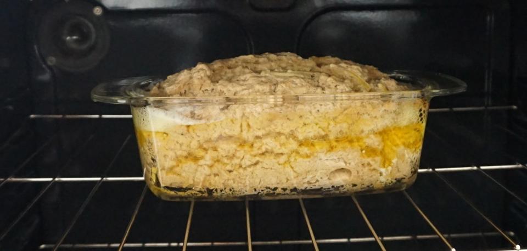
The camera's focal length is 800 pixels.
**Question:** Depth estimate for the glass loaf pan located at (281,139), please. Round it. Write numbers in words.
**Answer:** Fifty-nine centimetres.

